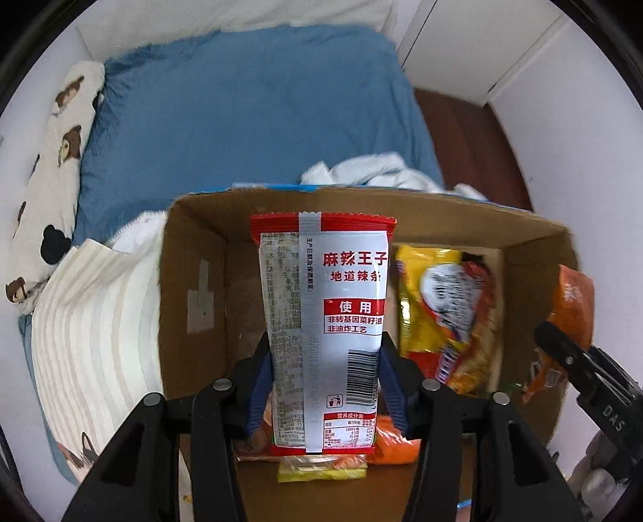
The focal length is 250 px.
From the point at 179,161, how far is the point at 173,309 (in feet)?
2.084

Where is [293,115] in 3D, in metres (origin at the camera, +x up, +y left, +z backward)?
(0.459, 0.081, -0.608)

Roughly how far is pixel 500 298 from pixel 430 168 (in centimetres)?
52.9

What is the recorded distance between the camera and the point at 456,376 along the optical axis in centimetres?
18.1

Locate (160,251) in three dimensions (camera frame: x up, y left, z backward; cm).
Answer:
(1.2, 9.1, -11.8)

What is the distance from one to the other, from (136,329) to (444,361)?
0.287 m

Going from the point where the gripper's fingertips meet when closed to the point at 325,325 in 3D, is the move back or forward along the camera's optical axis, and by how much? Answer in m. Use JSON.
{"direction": "back", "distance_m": 0.033}

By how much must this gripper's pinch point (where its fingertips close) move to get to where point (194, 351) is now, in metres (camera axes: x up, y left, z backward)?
(-0.022, 0.091, -0.024)

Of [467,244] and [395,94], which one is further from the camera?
[395,94]

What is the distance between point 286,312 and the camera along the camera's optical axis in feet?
0.319

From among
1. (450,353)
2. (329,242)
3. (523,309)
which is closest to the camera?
(329,242)

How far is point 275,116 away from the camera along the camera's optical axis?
0.605m

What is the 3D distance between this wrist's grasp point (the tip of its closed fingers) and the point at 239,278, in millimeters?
114

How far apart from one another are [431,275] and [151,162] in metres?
0.781

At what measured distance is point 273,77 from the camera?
62.6 cm

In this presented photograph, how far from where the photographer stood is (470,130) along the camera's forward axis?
4.121ft

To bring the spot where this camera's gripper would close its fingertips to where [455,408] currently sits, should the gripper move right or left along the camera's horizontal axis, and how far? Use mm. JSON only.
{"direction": "right", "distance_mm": 42}

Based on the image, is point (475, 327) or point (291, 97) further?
point (291, 97)

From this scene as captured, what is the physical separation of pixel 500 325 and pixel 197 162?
749mm

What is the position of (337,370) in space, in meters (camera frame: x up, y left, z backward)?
(-0.042, -0.007, -0.100)

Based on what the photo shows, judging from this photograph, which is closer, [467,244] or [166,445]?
[166,445]

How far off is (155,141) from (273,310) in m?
0.811

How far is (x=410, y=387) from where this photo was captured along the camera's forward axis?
0.238 ft

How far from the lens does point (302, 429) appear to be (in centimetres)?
10.2

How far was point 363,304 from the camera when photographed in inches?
3.82

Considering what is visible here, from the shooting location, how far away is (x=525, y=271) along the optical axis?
0.205 metres

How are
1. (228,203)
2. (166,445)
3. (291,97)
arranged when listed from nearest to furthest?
(166,445), (228,203), (291,97)
